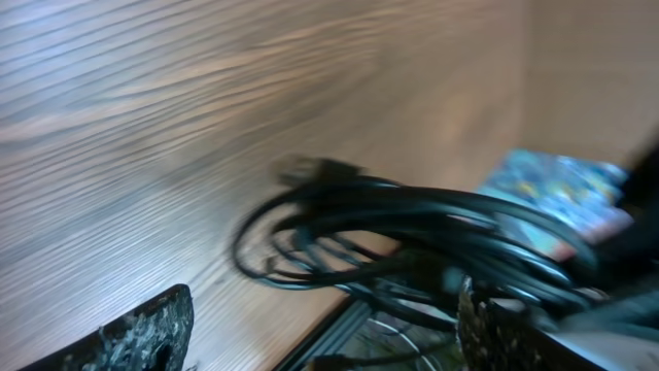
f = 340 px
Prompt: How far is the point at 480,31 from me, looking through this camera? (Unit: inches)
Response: approx. 23.3 inches

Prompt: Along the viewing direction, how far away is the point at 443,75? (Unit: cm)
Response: approx. 54.2 centimeters

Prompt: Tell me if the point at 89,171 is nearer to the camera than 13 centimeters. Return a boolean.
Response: false

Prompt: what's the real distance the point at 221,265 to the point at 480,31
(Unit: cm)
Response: approx. 57.8 centimeters

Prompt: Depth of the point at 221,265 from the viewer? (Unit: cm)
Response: approx. 33.7 centimeters

